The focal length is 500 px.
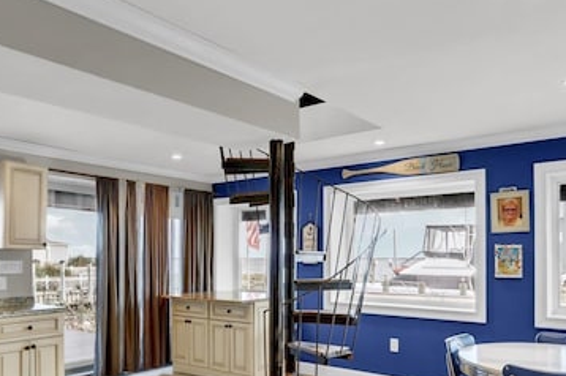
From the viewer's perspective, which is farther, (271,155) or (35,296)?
(35,296)

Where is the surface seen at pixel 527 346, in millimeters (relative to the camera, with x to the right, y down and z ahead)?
(1613, 1057, 3251)

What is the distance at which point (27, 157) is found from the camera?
4.58 m

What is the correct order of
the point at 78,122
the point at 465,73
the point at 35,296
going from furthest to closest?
1. the point at 35,296
2. the point at 78,122
3. the point at 465,73

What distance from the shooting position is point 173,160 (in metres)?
5.37

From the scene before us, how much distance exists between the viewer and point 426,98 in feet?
11.1

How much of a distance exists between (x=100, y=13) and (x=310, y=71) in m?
1.17

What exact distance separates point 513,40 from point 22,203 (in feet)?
12.6

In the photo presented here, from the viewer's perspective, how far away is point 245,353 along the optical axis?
189 inches

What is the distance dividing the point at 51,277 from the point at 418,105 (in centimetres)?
398

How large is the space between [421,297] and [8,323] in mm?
3673

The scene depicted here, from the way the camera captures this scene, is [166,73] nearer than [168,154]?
Yes

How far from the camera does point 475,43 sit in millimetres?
2546

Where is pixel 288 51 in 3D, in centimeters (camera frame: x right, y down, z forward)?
(2, -68, 261)

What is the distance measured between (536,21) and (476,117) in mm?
1578

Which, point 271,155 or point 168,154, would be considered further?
point 168,154

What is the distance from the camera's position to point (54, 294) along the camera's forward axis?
5083mm

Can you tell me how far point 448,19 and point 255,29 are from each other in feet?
2.81

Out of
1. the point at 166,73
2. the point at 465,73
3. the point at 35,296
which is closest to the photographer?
the point at 166,73

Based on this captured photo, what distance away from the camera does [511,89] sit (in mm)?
3228

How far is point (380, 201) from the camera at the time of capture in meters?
5.27

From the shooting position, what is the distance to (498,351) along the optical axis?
305cm

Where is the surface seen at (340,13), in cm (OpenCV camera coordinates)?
(24, -74, 224)
